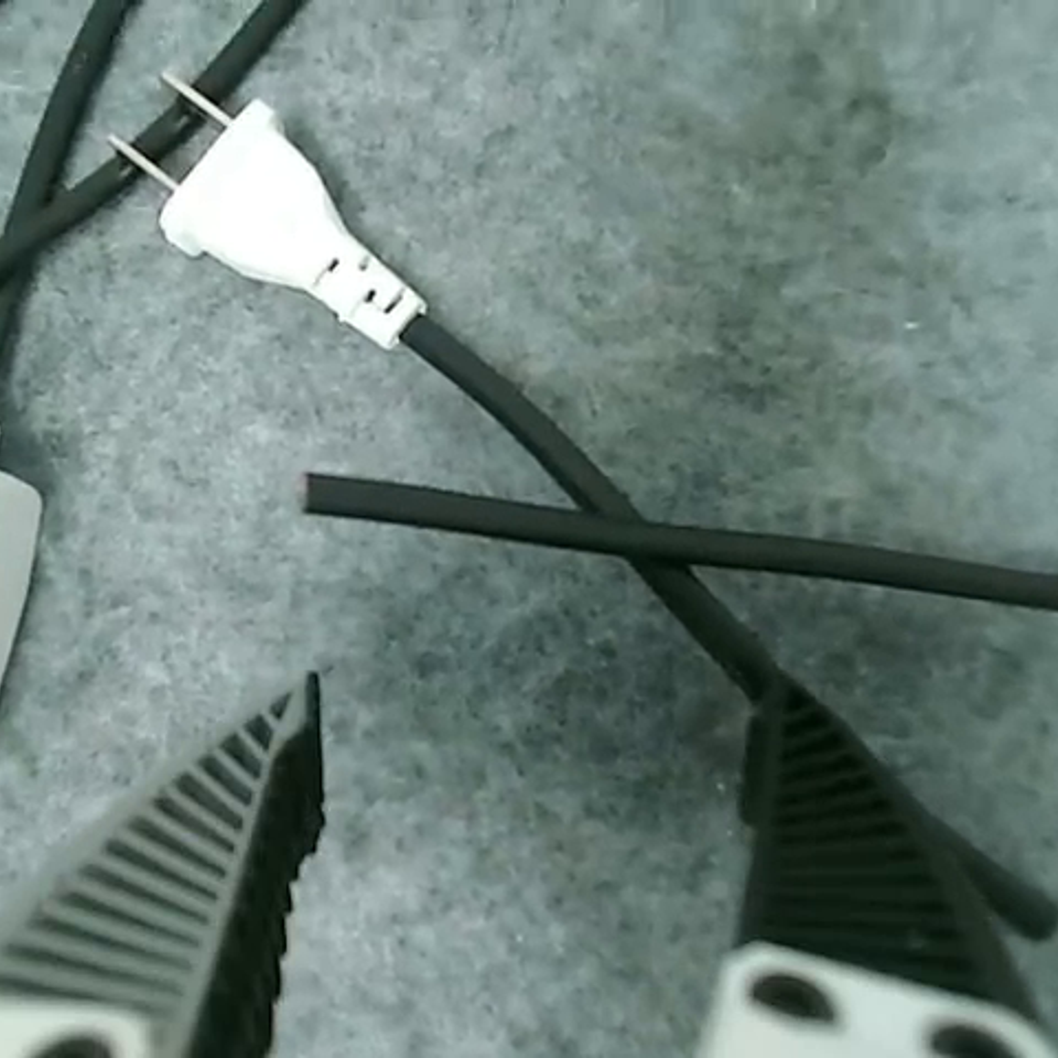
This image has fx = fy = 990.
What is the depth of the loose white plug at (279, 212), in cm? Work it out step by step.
True span: about 1.9 cm
Edge pixels: (219, 260), (321, 179)
Apparent span = sqrt((321 - 219)^2 + (260 - 179)^2) = 130 px
Depth = focal length * true span / apparent span = 990 * 1.9 / 130 = 14.5 cm
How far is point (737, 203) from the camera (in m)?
0.151
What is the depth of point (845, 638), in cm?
14.3
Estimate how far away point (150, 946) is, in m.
0.083
